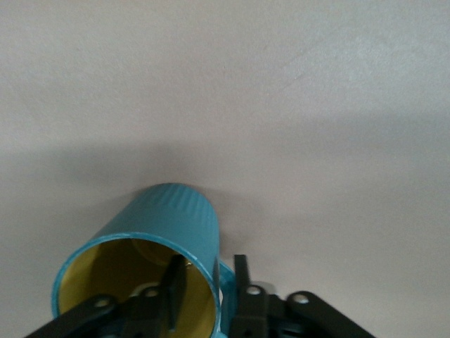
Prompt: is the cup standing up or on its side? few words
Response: lying on its side

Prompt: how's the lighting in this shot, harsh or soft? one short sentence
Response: The lighting is soft and a bit dim, with only faint, blurry shadows.

Prompt: On which side, left or right, of the fingers is the teal cup located at (172, 222)?
Response: left

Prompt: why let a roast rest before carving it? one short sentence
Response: Resting helps the meat hold on to its juices when you cut it.

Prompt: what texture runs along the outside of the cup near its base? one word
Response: Ridges

